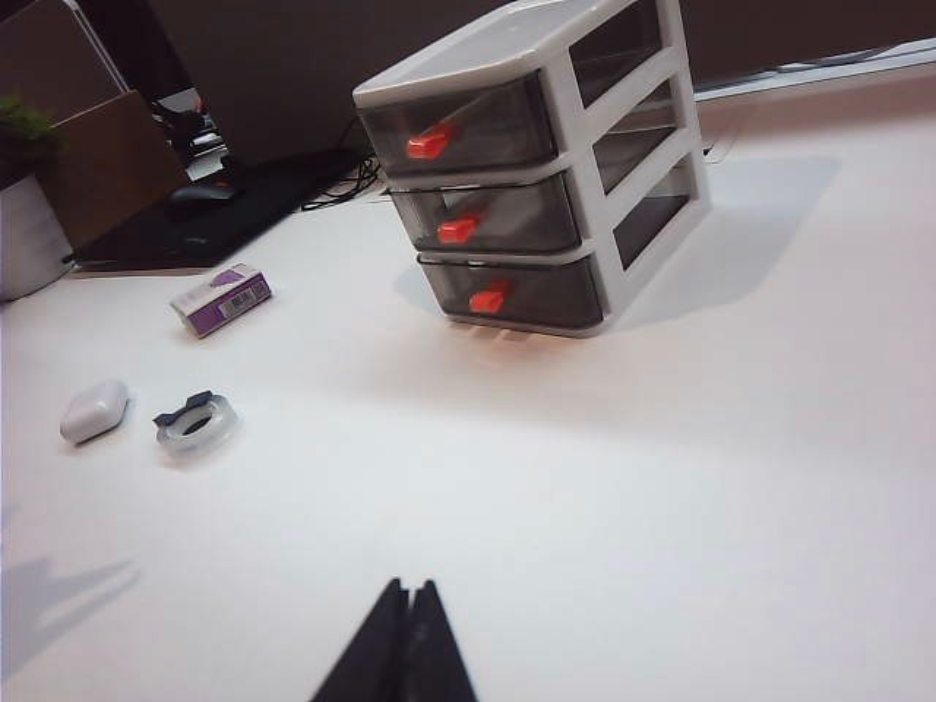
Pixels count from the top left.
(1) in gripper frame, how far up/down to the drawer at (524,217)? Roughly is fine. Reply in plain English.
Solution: For the arm to point straight at the drawer at (524,217), its up/down shift in the tool frame is 4 centimeters down.
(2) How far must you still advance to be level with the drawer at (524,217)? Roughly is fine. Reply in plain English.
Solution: The approach depth from the fingertips to the drawer at (524,217) is about 28 centimeters.
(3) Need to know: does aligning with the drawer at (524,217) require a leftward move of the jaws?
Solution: no
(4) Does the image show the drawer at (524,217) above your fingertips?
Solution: Yes.
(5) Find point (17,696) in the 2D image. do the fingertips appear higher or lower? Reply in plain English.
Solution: The fingertips are higher in the 2D image.
